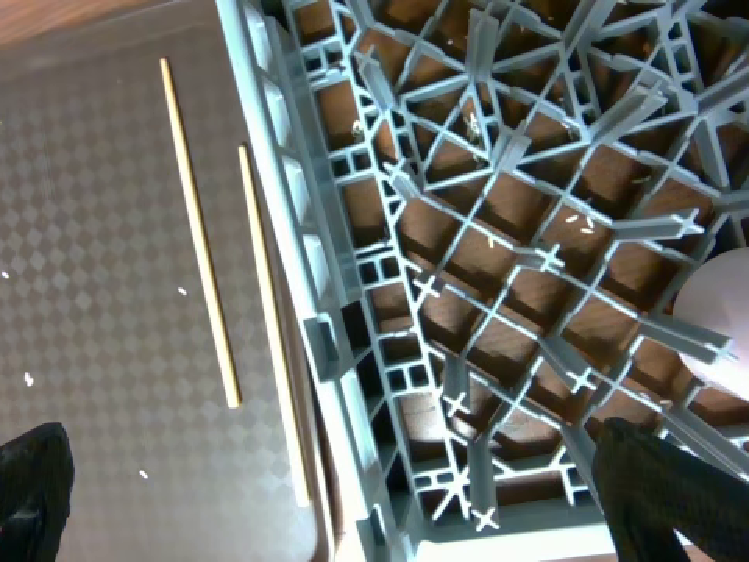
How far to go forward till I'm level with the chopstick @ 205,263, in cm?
Close to 24.3 cm.
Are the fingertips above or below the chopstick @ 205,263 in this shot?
In the shot, the fingertips are below the chopstick @ 205,263.
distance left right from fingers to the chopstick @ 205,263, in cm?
Just about 9.1 cm to the left.
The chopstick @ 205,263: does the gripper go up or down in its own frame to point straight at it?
You'd move down.
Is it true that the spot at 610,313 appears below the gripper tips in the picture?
No.
